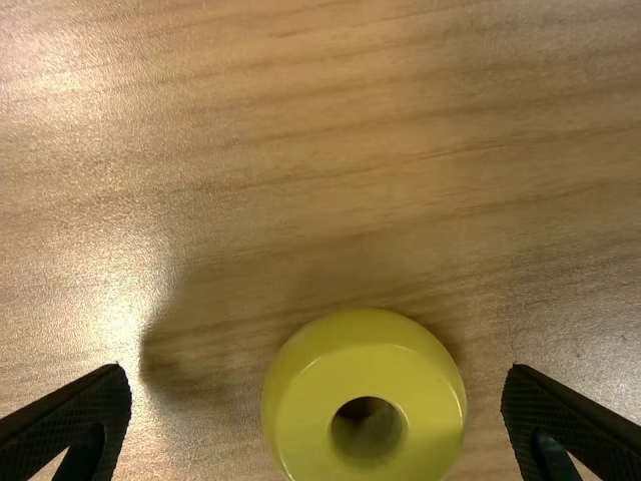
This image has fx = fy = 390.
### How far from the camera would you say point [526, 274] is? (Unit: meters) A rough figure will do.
0.10 m

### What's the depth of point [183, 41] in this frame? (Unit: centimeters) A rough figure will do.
9 cm

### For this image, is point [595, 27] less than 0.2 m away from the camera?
Yes

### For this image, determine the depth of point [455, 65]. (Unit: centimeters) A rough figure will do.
10 cm

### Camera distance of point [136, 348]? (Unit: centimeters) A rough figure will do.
10 cm

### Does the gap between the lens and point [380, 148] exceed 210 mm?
No

